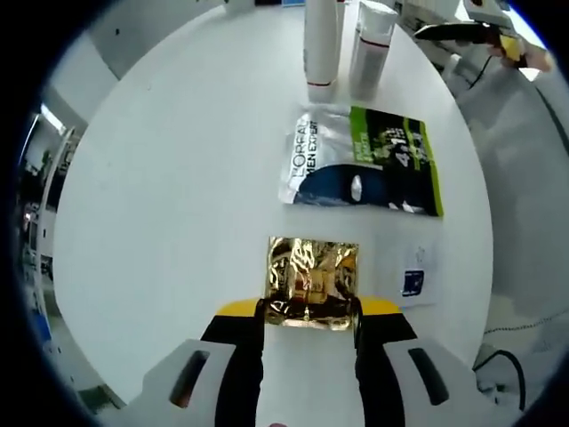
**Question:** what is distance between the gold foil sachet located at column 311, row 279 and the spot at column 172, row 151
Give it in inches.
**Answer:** ~8.3 inches

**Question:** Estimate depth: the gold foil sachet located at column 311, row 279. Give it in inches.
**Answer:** ~4.8 inches

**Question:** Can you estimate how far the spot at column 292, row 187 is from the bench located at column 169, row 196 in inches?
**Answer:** ~5.3 inches

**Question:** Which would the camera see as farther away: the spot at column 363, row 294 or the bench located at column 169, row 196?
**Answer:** the bench located at column 169, row 196

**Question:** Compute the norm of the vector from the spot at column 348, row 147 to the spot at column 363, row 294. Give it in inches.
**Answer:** ~5.1 inches

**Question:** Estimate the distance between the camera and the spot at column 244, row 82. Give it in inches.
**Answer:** ~7.9 inches

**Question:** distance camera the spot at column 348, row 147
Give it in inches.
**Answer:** ~6.4 inches

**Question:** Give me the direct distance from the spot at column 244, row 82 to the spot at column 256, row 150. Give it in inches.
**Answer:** ~5.2 inches

